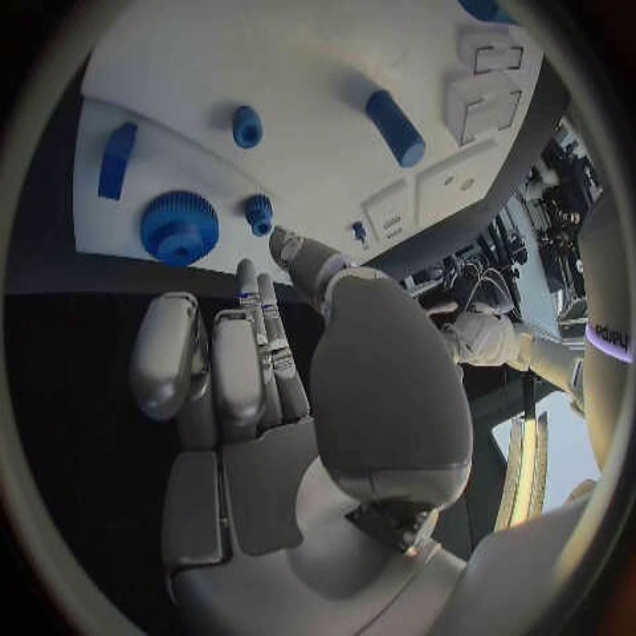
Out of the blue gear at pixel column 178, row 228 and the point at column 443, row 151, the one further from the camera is the point at column 443, row 151.
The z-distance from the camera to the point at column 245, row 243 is 17.0 centimetres.
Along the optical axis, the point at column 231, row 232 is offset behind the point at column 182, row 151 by 8.0 centimetres.
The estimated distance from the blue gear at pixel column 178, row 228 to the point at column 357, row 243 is 22.9 centimetres.
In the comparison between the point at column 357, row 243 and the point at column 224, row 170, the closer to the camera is the point at column 224, row 170.
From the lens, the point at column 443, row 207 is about 21.3 centimetres away.
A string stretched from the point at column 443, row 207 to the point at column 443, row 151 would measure 11.6 centimetres.
